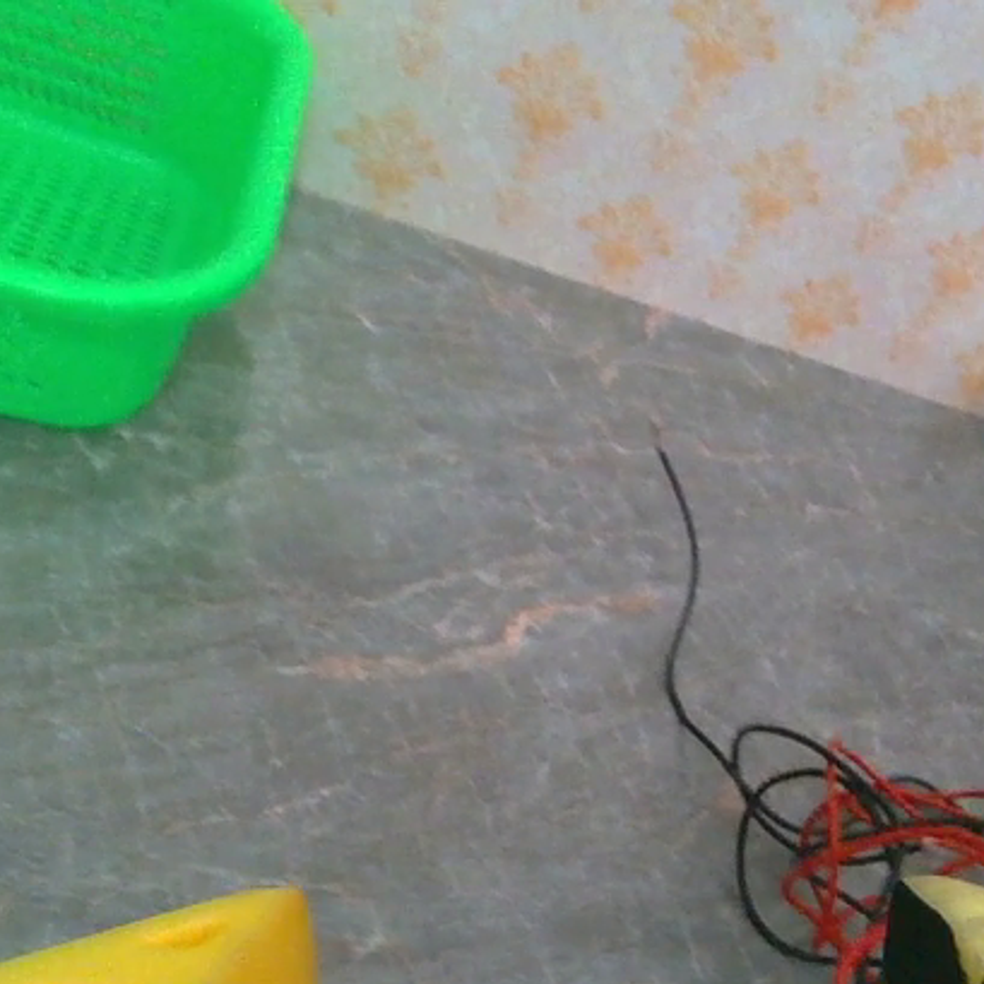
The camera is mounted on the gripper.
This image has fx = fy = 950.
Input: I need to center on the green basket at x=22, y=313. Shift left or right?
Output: left
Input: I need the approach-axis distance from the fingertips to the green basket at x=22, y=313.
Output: around 22.8cm
